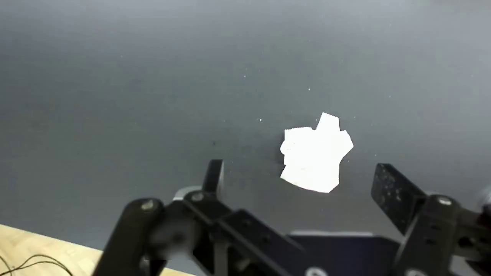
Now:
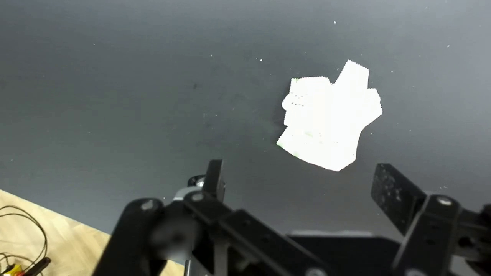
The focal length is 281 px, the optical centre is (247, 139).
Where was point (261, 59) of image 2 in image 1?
[260, 119]
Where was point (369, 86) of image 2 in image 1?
[340, 129]
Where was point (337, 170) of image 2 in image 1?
[327, 192]
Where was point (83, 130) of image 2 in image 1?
[131, 185]
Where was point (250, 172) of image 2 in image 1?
[262, 201]
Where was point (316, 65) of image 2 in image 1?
[300, 119]
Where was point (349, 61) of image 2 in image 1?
[323, 113]
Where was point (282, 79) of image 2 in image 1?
[278, 132]
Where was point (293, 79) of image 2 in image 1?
[285, 130]
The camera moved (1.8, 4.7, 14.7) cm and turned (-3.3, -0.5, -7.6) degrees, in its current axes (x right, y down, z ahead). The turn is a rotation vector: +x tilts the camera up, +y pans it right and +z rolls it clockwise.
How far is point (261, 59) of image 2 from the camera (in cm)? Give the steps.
In image 1: (260, 119)
Lens distortion: small
Without the rotation = (260, 119) rotated by (3.3, 0.5, 7.6) degrees = (266, 105)
Disparity in y = 105 - 59 = 46 px
Pixels from centre = 105 - 139 = -34 px
Depth = (focal length × move down - pixels from centre × move ahead) / disparity = (281 × 4.7 - (-34) × 14.7) / 46 = (1320.7 - (-499.8)) / 46 = 1820.5 / 46 = 39.6 cm
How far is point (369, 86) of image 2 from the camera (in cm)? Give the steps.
In image 1: (340, 129)
Lens distortion: small
Without the rotation = (340, 129) rotated by (3.3, 0.5, 7.6) degrees = (345, 125)
Disparity in y = 125 - 86 = 39 px
Pixels from centre = 125 - 139 = -14 px
Depth = (focal length × move down - pixels from centre × move ahead) / disparity = (281 × 4.7 - (-14) × 14.7) / 39 = (1320.7 - (-205.8)) / 39 = 1526.5 / 39 = 39.1 cm
